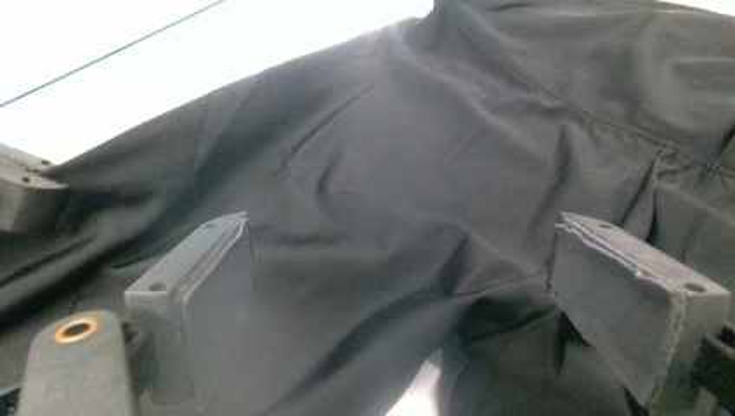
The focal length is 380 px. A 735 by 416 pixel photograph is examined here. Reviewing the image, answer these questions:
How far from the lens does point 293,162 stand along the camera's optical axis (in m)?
0.200

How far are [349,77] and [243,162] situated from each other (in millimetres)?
92

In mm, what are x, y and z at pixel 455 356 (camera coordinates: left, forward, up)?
(-32, 136, -54)

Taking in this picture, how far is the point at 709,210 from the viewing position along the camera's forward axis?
0.152m

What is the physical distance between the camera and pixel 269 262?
0.165 metres

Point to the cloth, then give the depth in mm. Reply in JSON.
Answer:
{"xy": [416, 148], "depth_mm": 199}

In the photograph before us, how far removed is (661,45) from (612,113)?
67 mm

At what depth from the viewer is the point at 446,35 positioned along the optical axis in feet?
0.838

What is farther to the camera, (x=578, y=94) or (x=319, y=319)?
(x=578, y=94)

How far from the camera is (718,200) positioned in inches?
6.23

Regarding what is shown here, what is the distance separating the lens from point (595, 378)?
10.5 cm

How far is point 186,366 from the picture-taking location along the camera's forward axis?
0.203ft

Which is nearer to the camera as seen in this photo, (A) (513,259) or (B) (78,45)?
(A) (513,259)

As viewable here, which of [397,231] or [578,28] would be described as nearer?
[397,231]

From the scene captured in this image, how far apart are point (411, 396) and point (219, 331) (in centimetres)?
8.2

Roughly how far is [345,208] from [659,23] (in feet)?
0.737

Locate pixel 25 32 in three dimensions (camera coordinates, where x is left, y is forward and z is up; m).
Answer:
(0.283, 0.311, 0.145)

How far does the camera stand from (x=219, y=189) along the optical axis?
0.189 m
